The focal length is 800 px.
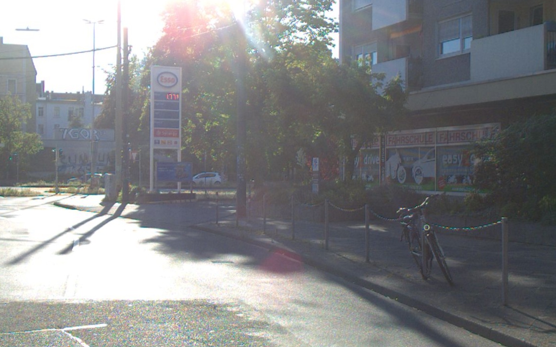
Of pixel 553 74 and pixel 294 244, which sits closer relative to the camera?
pixel 294 244

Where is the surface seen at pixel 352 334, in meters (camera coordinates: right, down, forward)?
(0.73, 1.51, 7.88)

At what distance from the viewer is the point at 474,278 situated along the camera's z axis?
1153 centimetres

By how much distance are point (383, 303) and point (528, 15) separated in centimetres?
2051

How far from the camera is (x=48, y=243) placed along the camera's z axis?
1731cm

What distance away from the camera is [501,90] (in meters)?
24.7

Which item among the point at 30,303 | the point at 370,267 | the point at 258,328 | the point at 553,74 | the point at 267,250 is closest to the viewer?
the point at 258,328

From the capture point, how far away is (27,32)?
146 feet

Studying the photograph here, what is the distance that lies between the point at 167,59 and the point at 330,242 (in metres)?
37.8

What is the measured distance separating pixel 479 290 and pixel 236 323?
3577 millimetres

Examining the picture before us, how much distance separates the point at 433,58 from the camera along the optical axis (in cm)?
3064

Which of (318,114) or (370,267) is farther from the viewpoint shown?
(318,114)

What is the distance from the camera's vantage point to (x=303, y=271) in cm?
1324

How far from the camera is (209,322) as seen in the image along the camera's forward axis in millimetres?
8360

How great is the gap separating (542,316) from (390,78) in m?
24.1

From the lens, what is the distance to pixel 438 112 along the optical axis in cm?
2956

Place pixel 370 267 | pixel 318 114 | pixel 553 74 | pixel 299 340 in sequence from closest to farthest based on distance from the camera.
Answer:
pixel 299 340 < pixel 370 267 < pixel 553 74 < pixel 318 114

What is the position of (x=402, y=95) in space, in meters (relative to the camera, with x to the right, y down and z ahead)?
(4.35, -2.59, 28.13)

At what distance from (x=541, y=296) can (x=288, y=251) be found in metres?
6.73

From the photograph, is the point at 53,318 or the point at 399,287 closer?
the point at 53,318

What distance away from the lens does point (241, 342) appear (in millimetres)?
7409

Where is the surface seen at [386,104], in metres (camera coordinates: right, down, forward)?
(3.79, -2.32, 28.19)

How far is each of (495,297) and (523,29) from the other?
2019cm
